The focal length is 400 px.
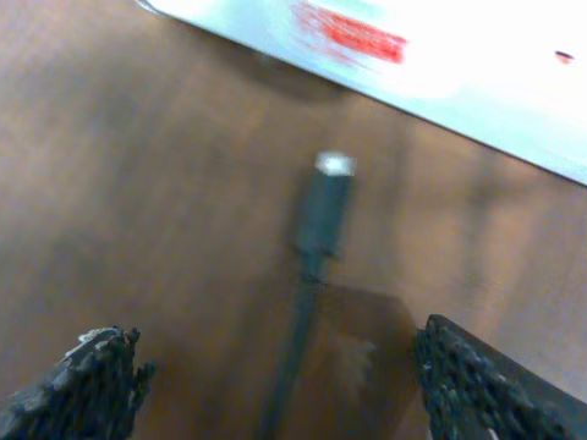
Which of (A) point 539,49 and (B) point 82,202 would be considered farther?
(B) point 82,202

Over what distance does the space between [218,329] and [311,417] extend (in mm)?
33

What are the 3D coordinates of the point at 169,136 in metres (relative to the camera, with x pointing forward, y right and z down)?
(0.126, -0.040, -0.027)

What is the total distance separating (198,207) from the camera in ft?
0.388

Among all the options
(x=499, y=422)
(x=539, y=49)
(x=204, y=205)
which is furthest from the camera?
(x=204, y=205)

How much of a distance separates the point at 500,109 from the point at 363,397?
0.080m

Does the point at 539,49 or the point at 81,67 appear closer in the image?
the point at 539,49

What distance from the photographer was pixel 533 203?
11.3 cm

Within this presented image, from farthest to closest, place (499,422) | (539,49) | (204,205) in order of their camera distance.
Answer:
(204,205) → (539,49) → (499,422)

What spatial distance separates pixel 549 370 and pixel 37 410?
11.1 cm

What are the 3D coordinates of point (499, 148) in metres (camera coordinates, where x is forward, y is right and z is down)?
(0.112, 0.056, -0.020)

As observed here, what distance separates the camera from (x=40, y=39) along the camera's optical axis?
14.1 centimetres

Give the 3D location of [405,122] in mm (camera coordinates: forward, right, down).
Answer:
(122, 33, -29)

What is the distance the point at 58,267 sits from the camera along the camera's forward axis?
0.376 feet

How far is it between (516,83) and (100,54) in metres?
0.132

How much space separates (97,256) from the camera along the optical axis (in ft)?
0.378

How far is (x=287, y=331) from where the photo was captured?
10.6 cm

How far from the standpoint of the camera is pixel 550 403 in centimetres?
6.3

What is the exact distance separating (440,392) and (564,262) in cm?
5.3

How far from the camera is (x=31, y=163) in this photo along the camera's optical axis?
12.6 cm

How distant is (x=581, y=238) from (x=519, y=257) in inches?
0.68

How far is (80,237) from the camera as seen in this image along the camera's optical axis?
117mm
